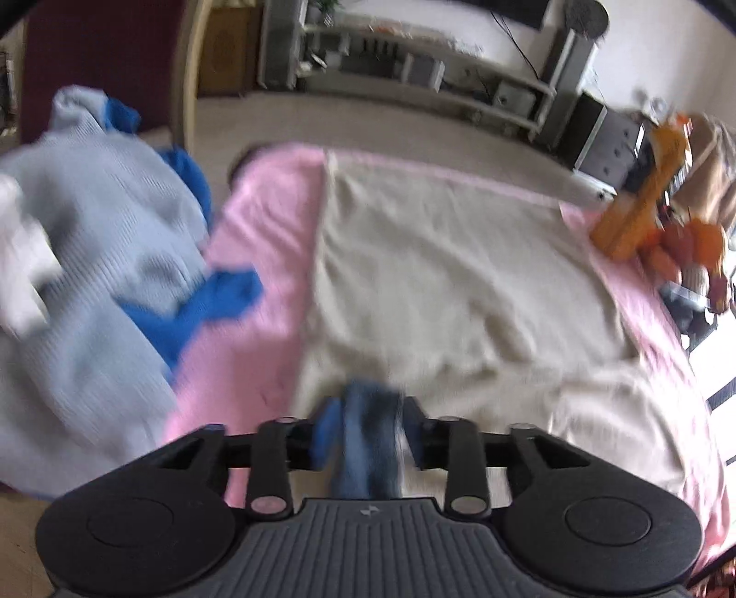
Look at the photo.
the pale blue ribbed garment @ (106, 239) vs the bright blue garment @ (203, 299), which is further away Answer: bright blue garment
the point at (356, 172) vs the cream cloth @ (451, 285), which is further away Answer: point at (356, 172)
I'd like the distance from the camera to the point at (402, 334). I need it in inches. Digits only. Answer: 11.2
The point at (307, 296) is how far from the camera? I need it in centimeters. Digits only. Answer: 29.9
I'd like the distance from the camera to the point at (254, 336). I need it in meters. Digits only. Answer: 0.265
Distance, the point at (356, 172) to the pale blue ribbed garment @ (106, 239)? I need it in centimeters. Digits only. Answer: 38.7
